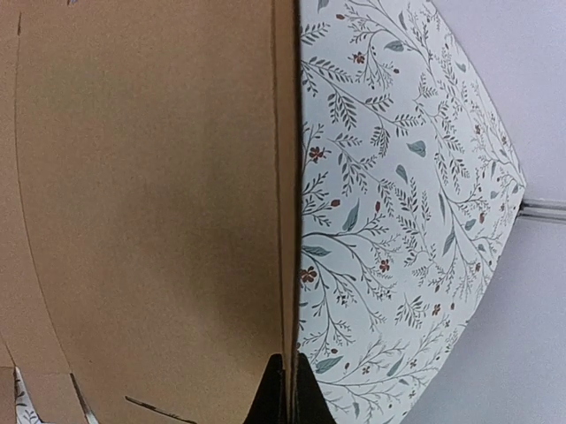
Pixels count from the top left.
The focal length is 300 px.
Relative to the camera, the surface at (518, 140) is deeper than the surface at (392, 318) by 7.5 cm.
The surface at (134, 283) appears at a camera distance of 14.0 cm.
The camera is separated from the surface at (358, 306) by 29.1 cm.
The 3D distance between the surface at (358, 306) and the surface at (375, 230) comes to 8.0 cm.
